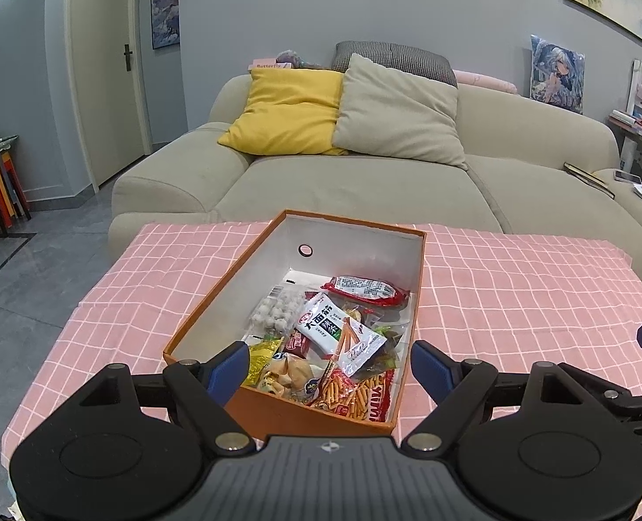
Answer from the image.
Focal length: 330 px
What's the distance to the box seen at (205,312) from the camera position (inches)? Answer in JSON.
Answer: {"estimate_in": 12.9}
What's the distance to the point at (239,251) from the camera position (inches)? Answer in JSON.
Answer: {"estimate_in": 23.3}
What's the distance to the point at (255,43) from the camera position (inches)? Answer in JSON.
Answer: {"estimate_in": 48.7}
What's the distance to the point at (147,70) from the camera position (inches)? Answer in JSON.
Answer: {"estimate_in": 86.4}
